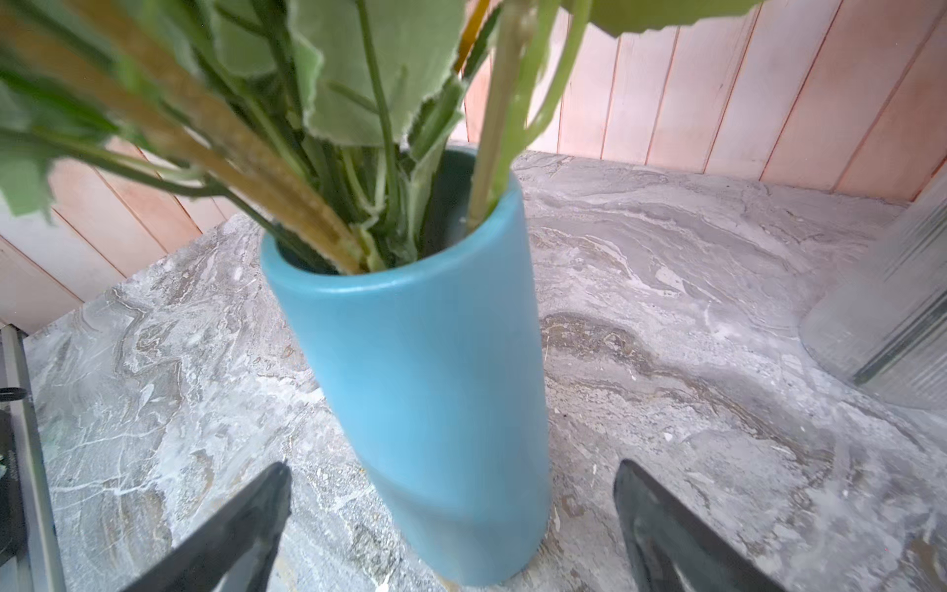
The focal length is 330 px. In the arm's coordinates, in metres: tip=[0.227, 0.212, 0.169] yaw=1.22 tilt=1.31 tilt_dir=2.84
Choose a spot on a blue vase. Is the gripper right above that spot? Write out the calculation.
Blue vase: at (419, 338)
Spot straight below the gripper: (470, 529)
Gap right in the image ≈ 0.002 m
Gap up in the image ≈ 0.011 m
Image right, in the arm's axes = (cos(yaw), sin(yaw)) = (cos(1.22), sin(1.22)) = (0.344, 0.939)
Image up, in the arm's axes = (-sin(yaw), cos(yaw)) = (-0.939, 0.344)
Move = gap right · image right + gap up · image up = 0.002 · (0.344, 0.939) + 0.011 · (-0.939, 0.344) = (-0.010, 0.006) m
Target = tip + move = (0.227, 0.212) + (-0.010, 0.006) = (0.217, 0.218) m
Length of the move = √((-0.010)² + 0.006²) = 0.012 m
Lined up (within 0.02 m)? 0.012 < 0.02, so yes
